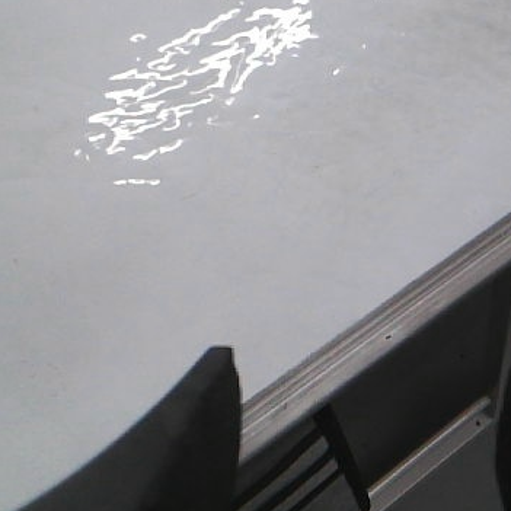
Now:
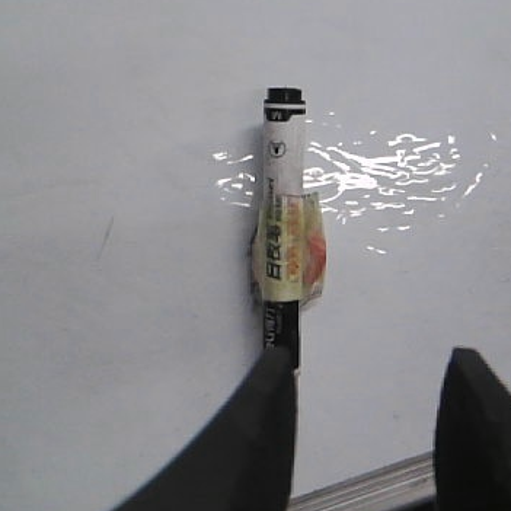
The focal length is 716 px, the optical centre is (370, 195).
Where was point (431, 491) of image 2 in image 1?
[297, 413]
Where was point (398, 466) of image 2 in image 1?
[253, 401]
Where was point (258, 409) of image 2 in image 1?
on the gripper
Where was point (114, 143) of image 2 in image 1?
out of view
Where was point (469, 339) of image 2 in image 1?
[292, 246]
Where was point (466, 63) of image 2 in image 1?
out of view
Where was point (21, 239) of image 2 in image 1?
out of view
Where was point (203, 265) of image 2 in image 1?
out of view
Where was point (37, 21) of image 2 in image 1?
out of view
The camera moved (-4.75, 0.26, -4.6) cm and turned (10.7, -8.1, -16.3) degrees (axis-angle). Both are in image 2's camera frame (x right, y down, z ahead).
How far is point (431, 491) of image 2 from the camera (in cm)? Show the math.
In image 1: (297, 413)
Lens distortion: small
Corrected for the turn = (297, 413) rotated by (-10.7, 8.1, 16.3) degrees = (314, 547)
Shift in x = 314 - 431 = -117 px
Pixels from centre = 314 - 370 = -56 px
Depth = (focal length * move right - pixels from centre * move ahead) / shift = (716 * (-4.75) - (-56) * (-4.6)) / (-117) = (-3401 - 257.6) / (-117) = -3658.6 / (-117) = 31.3 cm
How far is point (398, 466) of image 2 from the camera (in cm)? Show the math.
In image 1: (253, 401)
Lens distortion: small
Corrected for the turn = (253, 401) rotated by (-10.7, 8.1, 16.3) degrees = (275, 518)
Shift in x = 275 - 398 = -123 px
Pixels from centre = 275 - 370 = -95 px
Depth = (focal length * move right - pixels from centre * move ahead) / shift = (716 * (-4.75) - (-95) * (-4.6)) / (-123) = (-3401 - 437) / (-123) = -3838 / (-123) = 31.2 cm
